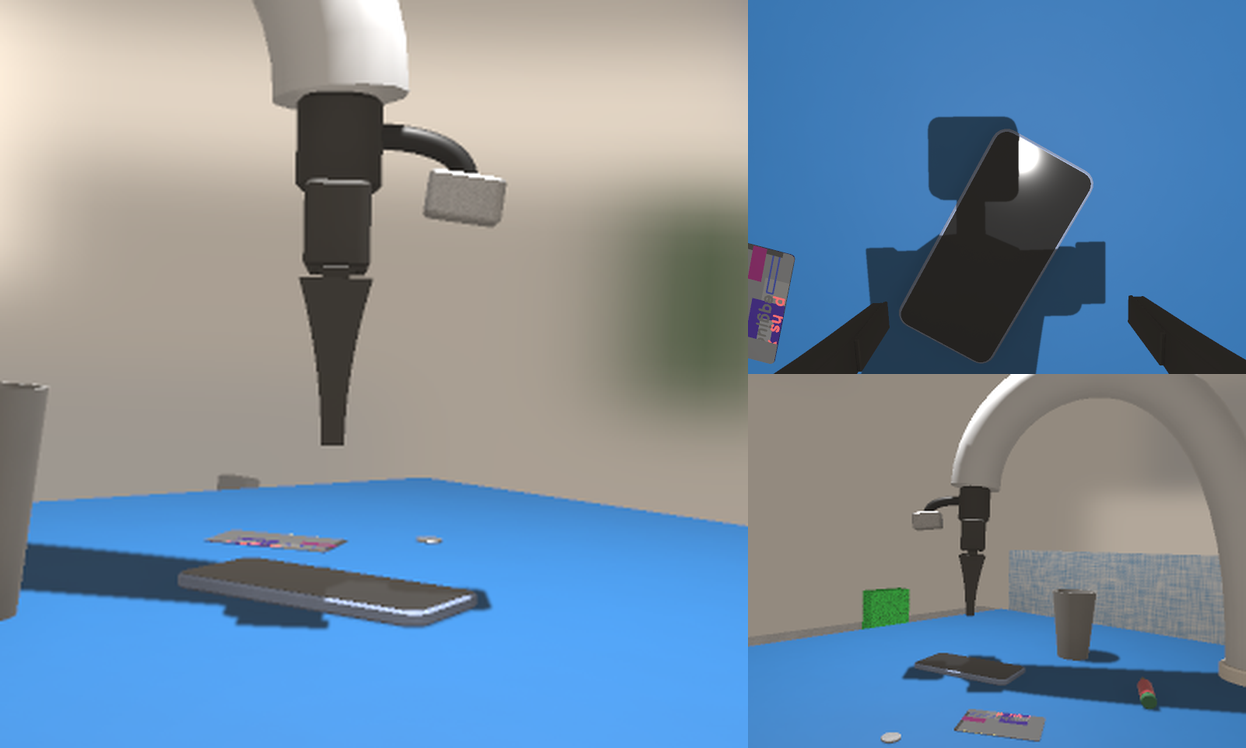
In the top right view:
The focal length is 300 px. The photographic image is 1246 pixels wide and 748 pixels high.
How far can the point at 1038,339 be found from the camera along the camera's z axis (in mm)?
216

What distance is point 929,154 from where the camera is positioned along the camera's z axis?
0.204 meters

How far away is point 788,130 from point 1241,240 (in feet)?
1.052

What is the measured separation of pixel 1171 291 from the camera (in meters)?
0.210

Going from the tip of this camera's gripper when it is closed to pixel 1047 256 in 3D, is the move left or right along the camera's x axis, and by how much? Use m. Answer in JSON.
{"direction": "right", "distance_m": 0.030}

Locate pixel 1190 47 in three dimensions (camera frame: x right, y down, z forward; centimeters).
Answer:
(12.6, -9.0, 19.4)

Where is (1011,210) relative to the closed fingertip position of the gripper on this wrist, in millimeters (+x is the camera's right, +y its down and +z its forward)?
(5, -36, 77)

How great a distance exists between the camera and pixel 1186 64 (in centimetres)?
19.5

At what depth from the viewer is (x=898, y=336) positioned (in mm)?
218

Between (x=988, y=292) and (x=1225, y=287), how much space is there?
166 millimetres

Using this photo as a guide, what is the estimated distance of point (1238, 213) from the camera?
0.668 feet

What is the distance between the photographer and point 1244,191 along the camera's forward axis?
0.202m

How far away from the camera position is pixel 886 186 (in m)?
0.207

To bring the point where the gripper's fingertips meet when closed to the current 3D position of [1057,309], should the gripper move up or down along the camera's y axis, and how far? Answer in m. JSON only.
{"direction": "down", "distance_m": 0.036}

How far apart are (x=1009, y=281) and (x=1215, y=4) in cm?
22.4

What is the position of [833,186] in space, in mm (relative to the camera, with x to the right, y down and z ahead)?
(-114, 0, 208)

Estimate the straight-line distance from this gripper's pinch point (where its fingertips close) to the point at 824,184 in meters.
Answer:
0.160

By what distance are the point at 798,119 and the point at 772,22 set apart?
64 mm

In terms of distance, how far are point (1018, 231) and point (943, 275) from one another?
5.9cm

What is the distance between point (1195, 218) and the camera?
205 mm

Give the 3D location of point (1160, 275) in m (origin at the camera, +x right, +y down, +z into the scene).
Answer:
(0.114, 0.062, 0.209)

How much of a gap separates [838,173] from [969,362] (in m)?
0.165
